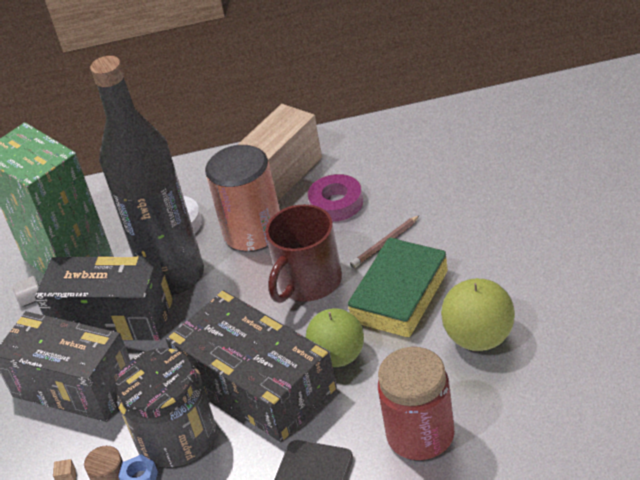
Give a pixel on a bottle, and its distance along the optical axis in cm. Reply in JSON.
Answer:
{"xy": [145, 183], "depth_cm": 128.2}

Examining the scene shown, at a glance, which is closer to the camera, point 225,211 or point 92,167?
point 225,211

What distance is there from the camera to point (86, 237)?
1.40 metres

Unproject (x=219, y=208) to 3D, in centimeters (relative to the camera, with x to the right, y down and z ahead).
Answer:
(-11.7, -3.7, 139.5)

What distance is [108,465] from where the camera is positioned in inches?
47.36

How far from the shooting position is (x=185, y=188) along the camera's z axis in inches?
60.42

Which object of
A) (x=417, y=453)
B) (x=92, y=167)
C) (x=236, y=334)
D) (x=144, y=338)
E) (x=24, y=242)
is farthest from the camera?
(x=92, y=167)

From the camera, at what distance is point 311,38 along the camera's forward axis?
9.823ft

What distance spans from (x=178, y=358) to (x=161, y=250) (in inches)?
7.56

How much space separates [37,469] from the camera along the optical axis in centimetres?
123.9

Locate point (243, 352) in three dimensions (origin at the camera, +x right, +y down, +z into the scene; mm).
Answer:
(-79, 116, 1234)

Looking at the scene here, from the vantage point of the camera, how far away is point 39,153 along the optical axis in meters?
1.35

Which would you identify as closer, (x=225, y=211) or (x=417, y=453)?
(x=417, y=453)

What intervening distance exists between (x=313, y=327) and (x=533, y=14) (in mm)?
1868

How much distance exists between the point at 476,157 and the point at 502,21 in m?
1.51

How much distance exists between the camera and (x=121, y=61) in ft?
9.99

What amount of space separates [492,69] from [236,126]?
609 millimetres

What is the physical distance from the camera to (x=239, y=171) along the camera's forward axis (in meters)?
1.37
